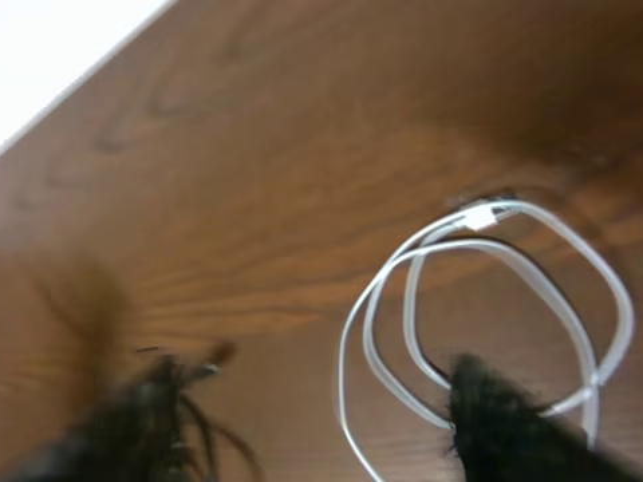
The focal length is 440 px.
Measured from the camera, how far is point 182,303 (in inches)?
14.65

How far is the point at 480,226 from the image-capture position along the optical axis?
0.247 meters

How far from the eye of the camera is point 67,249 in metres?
0.488

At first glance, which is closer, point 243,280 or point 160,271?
point 243,280

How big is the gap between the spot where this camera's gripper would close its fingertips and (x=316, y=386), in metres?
0.205

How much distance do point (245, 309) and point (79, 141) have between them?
1.096 feet

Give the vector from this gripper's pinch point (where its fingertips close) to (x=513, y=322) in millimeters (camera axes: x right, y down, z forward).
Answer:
(105, 8, 137)

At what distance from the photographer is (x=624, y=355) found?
0.674 feet

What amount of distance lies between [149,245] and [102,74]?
0.235 metres

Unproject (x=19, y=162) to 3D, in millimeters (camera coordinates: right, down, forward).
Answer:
(-424, -110, 588)

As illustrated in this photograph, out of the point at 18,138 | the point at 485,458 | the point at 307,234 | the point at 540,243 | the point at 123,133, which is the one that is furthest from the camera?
the point at 18,138

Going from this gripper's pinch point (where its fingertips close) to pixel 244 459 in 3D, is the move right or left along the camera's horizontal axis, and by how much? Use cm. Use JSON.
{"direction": "left", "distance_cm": 5.2}

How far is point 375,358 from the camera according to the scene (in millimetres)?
271

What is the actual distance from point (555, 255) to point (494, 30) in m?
0.136

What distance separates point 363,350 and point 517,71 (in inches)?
7.35

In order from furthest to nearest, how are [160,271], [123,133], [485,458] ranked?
[123,133], [160,271], [485,458]

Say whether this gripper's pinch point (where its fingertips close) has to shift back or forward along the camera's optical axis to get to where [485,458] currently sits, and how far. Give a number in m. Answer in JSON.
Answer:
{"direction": "back", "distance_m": 0.025}

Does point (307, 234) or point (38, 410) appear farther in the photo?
point (38, 410)

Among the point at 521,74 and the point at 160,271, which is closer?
the point at 521,74

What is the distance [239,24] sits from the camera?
0.377 m

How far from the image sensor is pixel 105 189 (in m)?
0.461

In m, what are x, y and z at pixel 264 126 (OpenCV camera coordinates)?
(-0.046, -0.092, 0.346)

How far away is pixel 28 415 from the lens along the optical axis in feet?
1.608

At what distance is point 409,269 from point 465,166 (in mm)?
69

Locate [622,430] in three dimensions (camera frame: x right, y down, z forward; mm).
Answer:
(137, 87, 202)

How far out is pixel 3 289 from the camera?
570 millimetres

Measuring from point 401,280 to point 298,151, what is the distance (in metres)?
0.125
